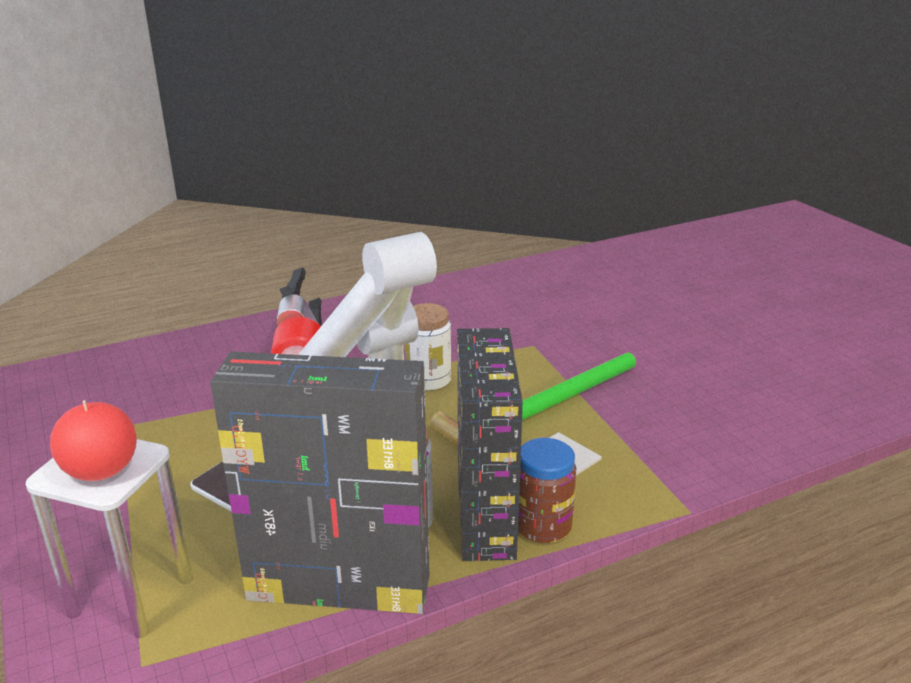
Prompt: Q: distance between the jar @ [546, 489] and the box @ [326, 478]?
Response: 0.8 feet

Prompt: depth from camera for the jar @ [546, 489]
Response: 3.1 feet

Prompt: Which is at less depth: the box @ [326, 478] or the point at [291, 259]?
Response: The box @ [326, 478]

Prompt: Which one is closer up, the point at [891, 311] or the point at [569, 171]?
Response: The point at [891, 311]

